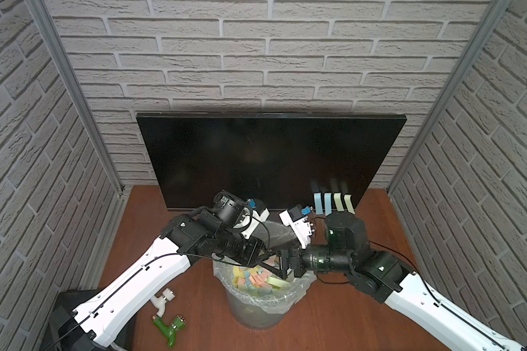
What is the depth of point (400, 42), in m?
0.82
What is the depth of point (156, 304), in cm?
89.4
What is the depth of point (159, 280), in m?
0.46
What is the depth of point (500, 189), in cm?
74.0
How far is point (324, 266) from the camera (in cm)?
57.8
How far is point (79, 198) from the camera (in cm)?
97.3
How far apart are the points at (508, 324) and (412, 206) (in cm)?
50.4
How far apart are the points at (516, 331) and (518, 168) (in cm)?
39.7
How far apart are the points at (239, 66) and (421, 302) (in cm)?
78.3
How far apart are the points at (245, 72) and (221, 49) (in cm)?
9.8
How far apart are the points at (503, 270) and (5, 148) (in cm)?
124.9
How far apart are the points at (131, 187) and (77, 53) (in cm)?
52.7
